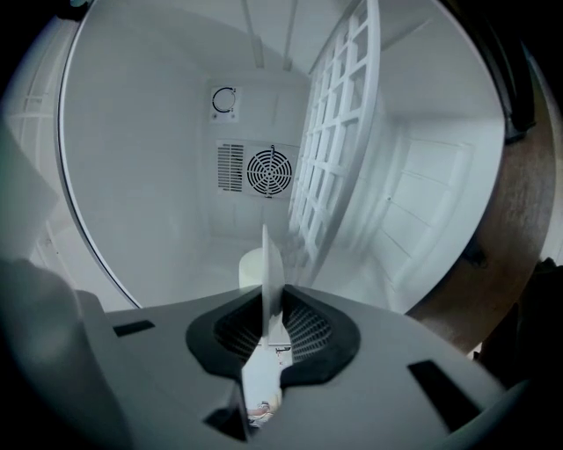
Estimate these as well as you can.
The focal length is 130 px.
[INFO] larger camera distance point 219,228 or point 186,169: Point 219,228.
[INFO] camera-to-point 299,319 distance: 8.2 cm.
[INFO] point 193,268 distance from viewpoint: 21.6 cm.
[INFO] distance from camera to point 218,196: 25.3 cm.
[INFO] dist point 250,123 to point 218,196: 15.0 cm.
[INFO] lens-to-point 387,290 distance: 20.8 cm.
[INFO] 3D dist point 193,268 to point 387,290: 38.0 cm.
